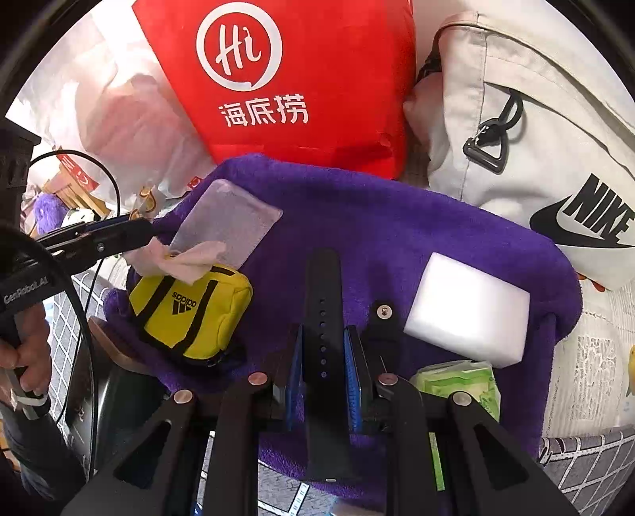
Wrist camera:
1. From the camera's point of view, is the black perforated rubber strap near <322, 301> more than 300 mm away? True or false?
False
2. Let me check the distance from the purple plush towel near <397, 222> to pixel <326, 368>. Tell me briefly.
About 132 mm apart.
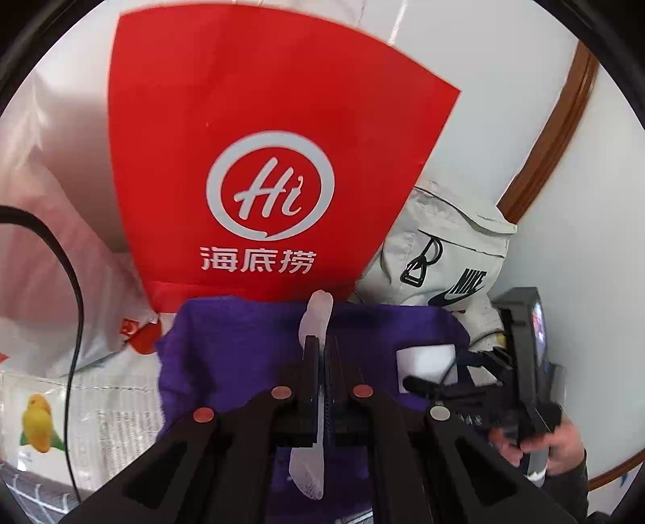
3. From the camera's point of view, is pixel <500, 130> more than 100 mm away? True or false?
True
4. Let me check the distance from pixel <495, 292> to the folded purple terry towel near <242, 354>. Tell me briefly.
About 681 mm apart.
